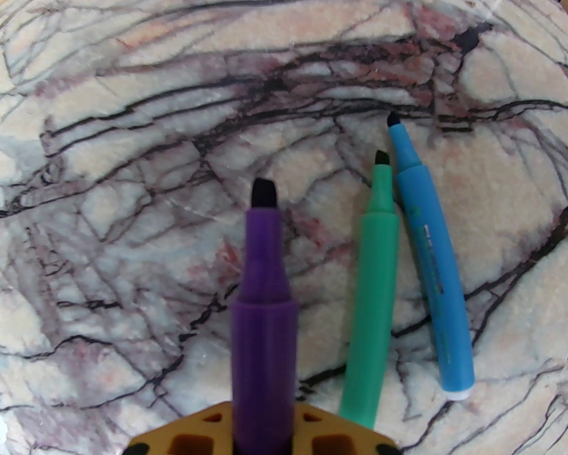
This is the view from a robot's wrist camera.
(1) Estimate the distance between the camera and the spot at 194,187. Roughly is fine. Reply in plain English.
Solution: The spot at 194,187 has a depth from the camera of 13 centimetres.
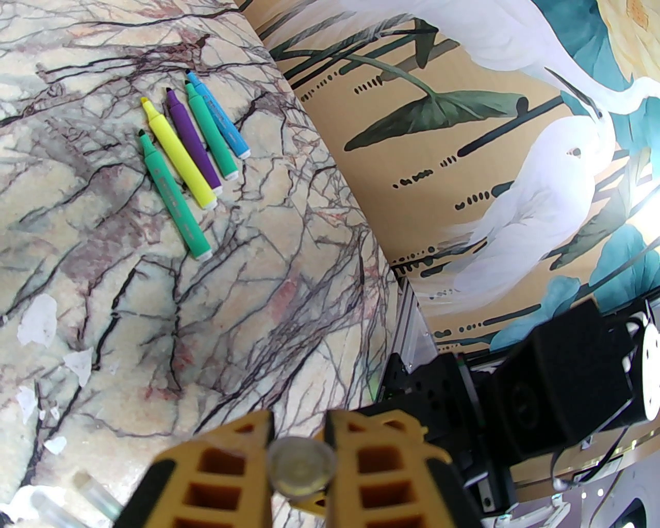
(2) Estimate the distance between the camera and the spot at 583,180. Roughly is fine. Reply in plain English.
Solution: The spot at 583,180 has a depth from the camera of 46 centimetres.
